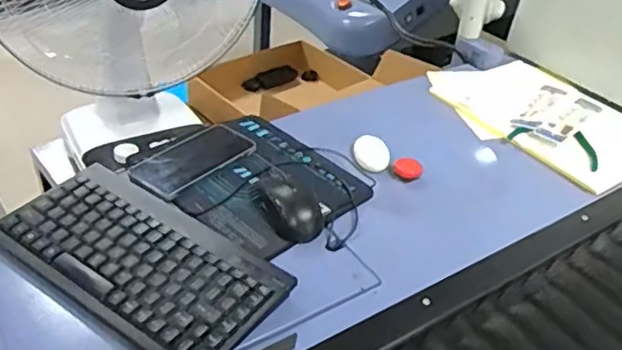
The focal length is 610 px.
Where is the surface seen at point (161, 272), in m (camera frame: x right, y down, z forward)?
(-0.145, 0.095, 0.588)

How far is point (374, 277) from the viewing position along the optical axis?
648 millimetres

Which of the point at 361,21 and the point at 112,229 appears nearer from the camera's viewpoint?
the point at 112,229

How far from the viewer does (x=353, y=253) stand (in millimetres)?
676

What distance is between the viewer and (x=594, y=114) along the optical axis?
0.983m

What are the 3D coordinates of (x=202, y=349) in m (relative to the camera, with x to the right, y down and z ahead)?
(-0.094, 0.150, 0.522)

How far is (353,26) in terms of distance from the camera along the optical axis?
1.752 meters

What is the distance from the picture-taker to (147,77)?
1.143 m

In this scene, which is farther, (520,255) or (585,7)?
(585,7)

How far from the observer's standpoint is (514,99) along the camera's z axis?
0.982m

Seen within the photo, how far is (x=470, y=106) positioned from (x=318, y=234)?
0.413m

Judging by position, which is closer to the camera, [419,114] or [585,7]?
[419,114]

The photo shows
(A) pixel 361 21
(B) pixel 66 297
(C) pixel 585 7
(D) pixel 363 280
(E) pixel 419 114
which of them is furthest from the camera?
(A) pixel 361 21

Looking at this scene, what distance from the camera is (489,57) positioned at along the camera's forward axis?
44.07 inches

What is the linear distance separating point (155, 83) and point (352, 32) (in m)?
0.783

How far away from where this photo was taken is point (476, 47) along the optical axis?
1.130 metres

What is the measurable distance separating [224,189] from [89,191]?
0.515 feet

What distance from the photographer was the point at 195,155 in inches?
30.27

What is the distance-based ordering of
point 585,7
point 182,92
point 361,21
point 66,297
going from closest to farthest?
1. point 66,297
2. point 585,7
3. point 182,92
4. point 361,21

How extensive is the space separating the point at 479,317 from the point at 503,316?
0.027m

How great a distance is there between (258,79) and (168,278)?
1066 millimetres

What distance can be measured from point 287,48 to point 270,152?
855 mm

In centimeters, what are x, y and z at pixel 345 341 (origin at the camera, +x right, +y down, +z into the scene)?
(3.3, 15.8, 57.7)
